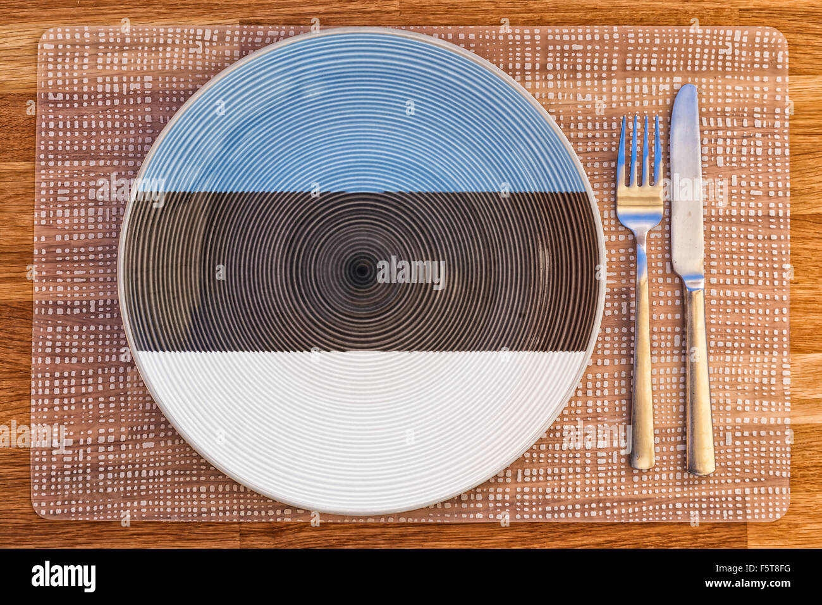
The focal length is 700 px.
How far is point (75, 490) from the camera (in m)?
0.401
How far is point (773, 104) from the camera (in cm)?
40.9
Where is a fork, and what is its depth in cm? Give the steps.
Pixel: (641, 221)
Opposite edges: (636, 118), (641, 468)
Size in pixels = sqrt((641 - 636)^2 + (468 - 118)^2) = 350 px
True size ≈ 19.9 cm
Depth = focal length * true size / size in pixels = 700 * 19.9 / 350 = 39.8 cm
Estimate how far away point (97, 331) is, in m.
0.404
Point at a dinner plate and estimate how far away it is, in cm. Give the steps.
Pixel: (361, 271)
Opposite edges: (246, 486), (473, 54)
Size in pixels = sqrt((473 - 246)^2 + (486 - 54)^2) = 488 px
True size ≈ 27.2 cm
Depth = focal length * true size / size in pixels = 700 * 27.2 / 488 = 39.0 cm
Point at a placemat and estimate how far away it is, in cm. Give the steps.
Pixel: (592, 429)
Opposite edges: (33, 279), (788, 273)
Size in pixels = sqrt((788 - 33)^2 + (279 - 273)^2) = 755 px
True size ≈ 43.8 cm
Depth = focal length * true size / size in pixels = 700 * 43.8 / 755 = 40.6 cm
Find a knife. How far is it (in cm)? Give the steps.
Pixel: (690, 271)
Opposite edges: (684, 87), (700, 476)
Size in pixels = sqrt((700 - 684)^2 + (476 - 87)^2) = 389 px
True size ≈ 22.1 cm
Depth = focal length * true size / size in pixels = 700 * 22.1 / 389 = 39.8 cm
